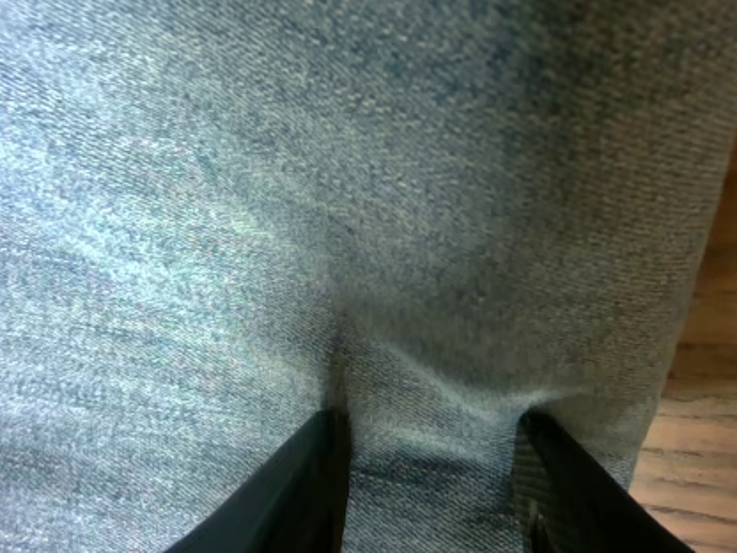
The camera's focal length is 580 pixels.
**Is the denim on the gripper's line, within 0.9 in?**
no

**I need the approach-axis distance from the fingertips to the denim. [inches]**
around 0.2 in

